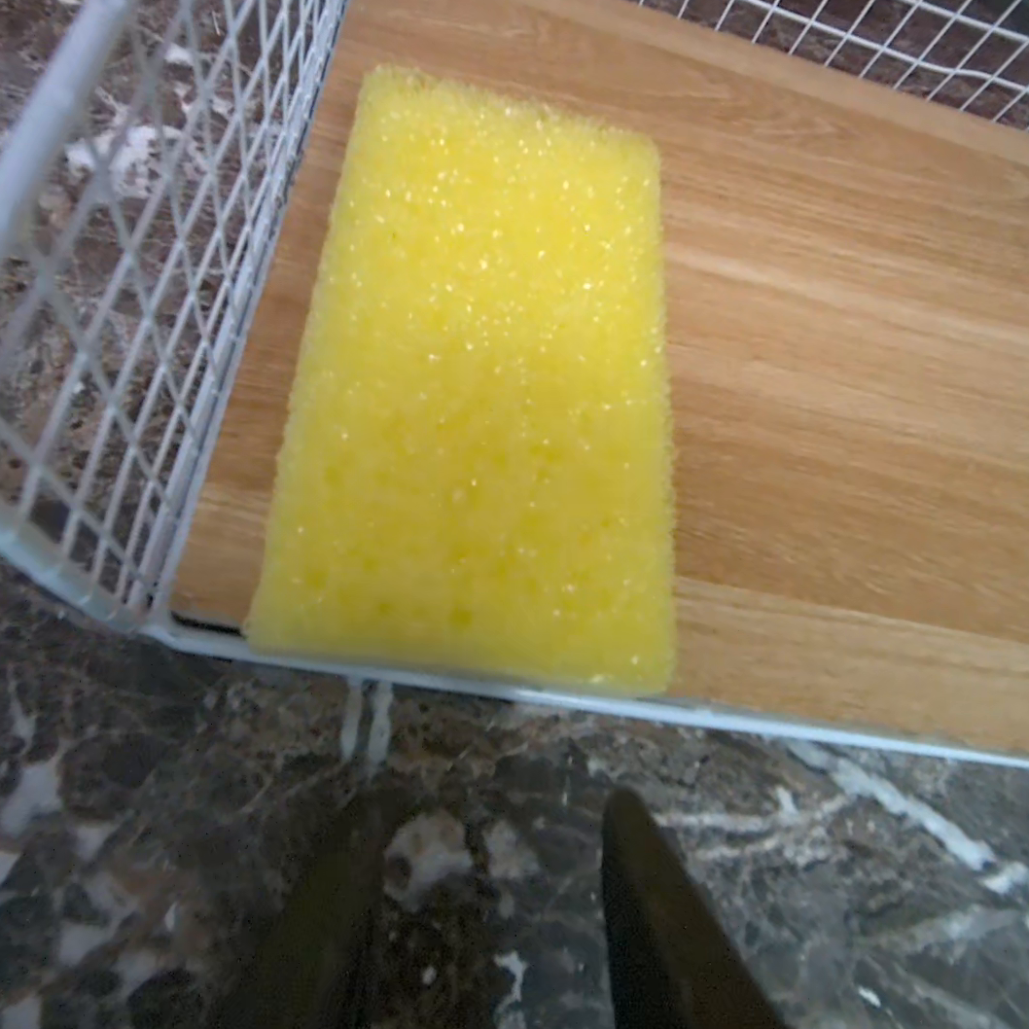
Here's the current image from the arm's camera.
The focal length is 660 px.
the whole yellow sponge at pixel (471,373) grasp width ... 7 centimetres
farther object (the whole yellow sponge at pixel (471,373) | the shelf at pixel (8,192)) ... The whole yellow sponge
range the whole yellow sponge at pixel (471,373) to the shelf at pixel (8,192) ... 7 centimetres
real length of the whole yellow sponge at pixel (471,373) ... 12 centimetres
